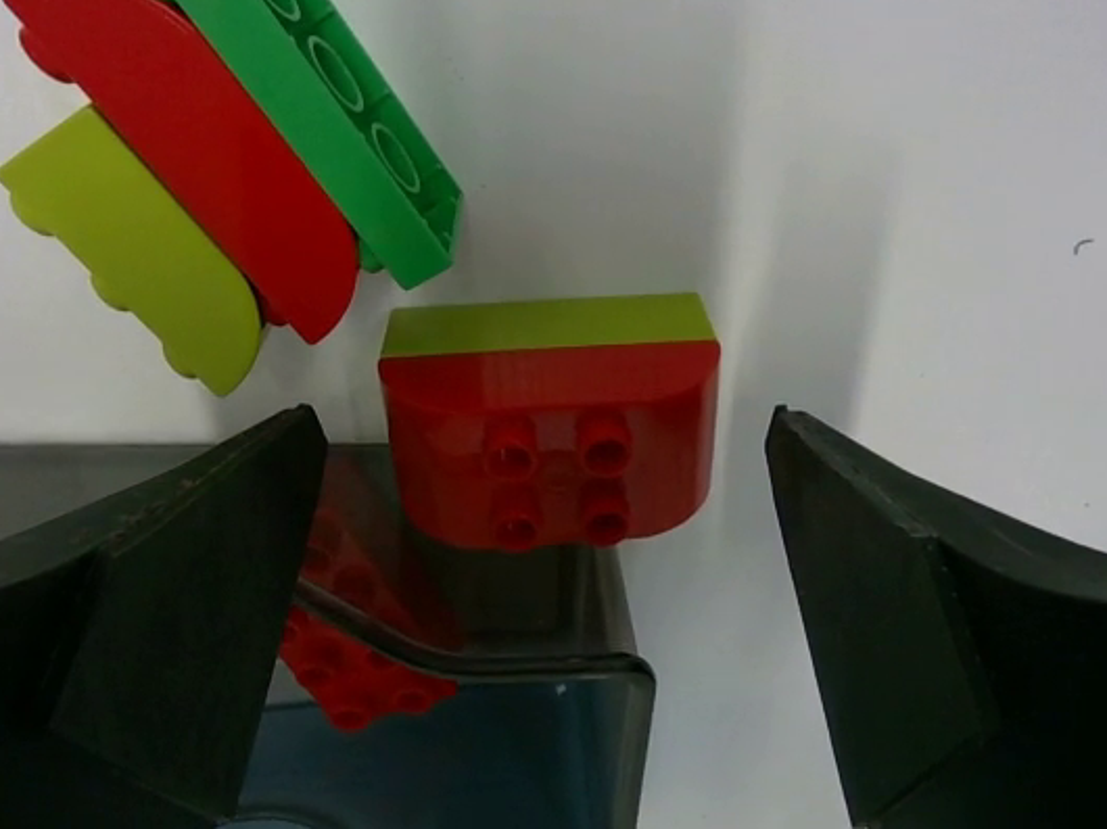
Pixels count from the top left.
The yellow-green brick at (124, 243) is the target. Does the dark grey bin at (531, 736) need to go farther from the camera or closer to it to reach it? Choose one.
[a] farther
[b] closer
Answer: b
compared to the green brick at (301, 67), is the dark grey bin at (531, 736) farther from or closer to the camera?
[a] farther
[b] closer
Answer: a
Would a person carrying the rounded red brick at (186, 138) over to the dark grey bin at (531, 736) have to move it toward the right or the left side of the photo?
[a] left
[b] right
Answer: b
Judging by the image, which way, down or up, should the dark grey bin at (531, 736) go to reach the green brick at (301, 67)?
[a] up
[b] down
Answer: a
